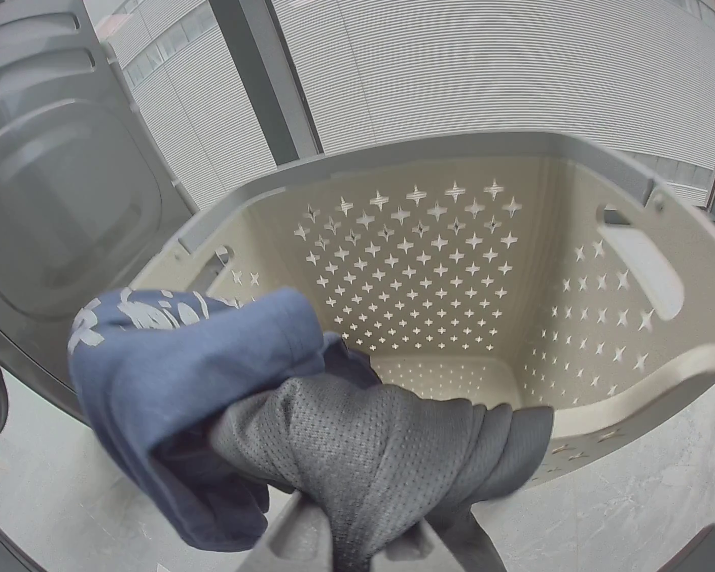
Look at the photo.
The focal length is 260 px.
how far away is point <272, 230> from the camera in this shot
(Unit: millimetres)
Around 307 mm

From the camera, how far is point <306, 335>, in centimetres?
Around 13 cm

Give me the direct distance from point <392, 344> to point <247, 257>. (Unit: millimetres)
Around 274 mm

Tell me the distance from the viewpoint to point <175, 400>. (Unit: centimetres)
Around 7 cm

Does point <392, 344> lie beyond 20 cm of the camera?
Yes

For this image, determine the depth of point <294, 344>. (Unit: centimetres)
Around 12 cm

